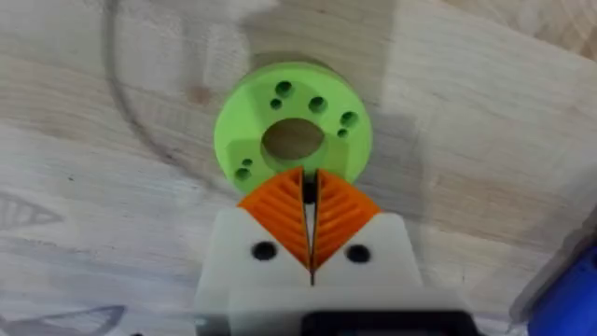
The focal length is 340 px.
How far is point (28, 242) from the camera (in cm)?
24.3
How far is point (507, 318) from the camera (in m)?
0.320
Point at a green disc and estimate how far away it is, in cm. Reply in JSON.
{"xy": [293, 90], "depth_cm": 17.4}
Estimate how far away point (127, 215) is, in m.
0.234
